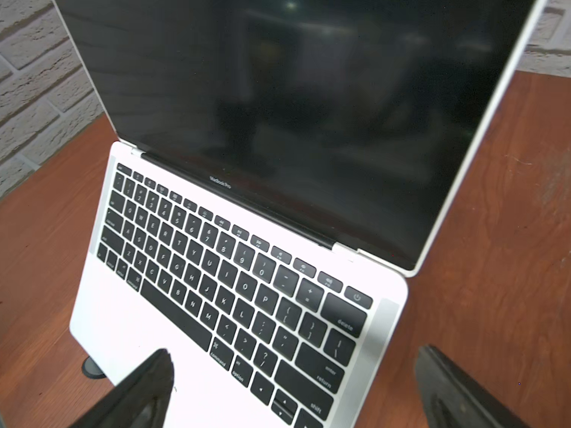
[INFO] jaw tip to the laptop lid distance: 11 centimetres
